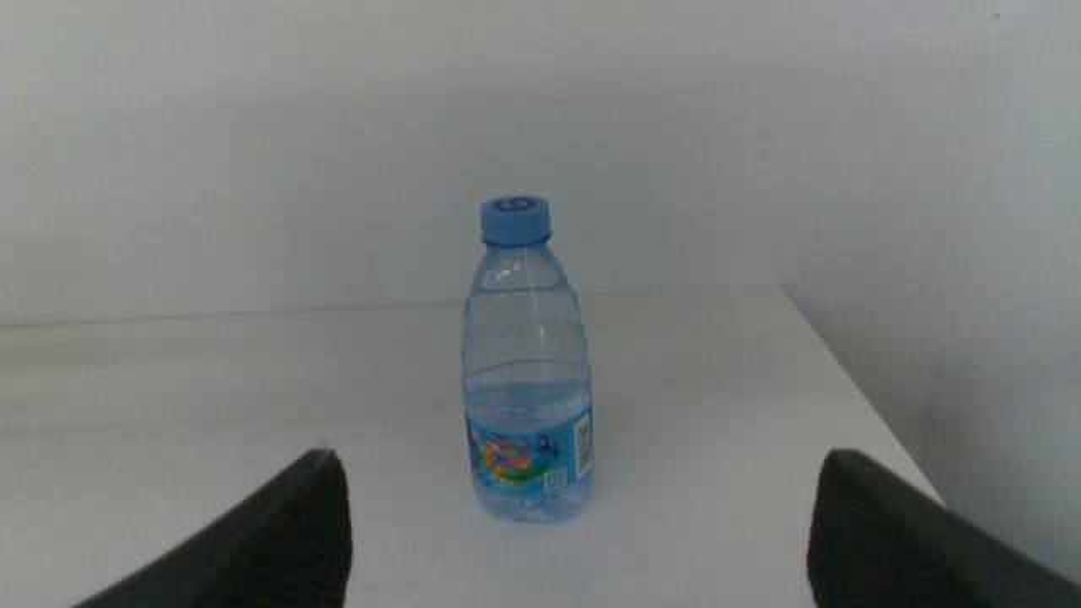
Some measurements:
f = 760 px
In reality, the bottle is 0.062 m wide.
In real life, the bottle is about 0.166 m long.
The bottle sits 0.363 m from the camera.
